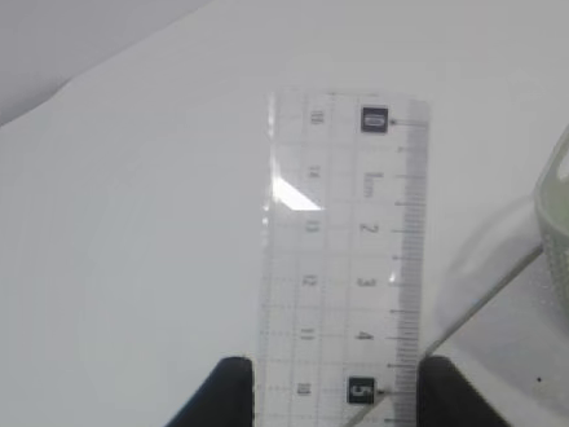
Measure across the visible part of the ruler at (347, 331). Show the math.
Real size ≈ 3.0 cm
Endpoints: (260, 327), (418, 335)
Apparent size = sqrt((418 - 260)^2 + (335 - 327)^2) = 158 px
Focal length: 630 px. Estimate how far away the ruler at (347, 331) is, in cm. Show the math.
Depth = focal length * real size / apparent size = 630 * 3.0 / 158 = 12.0 cm
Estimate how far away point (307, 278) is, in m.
0.118
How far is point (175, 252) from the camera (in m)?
0.459
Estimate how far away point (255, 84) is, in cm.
62.0
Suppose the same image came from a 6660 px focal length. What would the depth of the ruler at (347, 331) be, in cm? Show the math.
Depth = focal length * real size / apparent size = 6660 * 3.0 / 158 = 126.5 cm
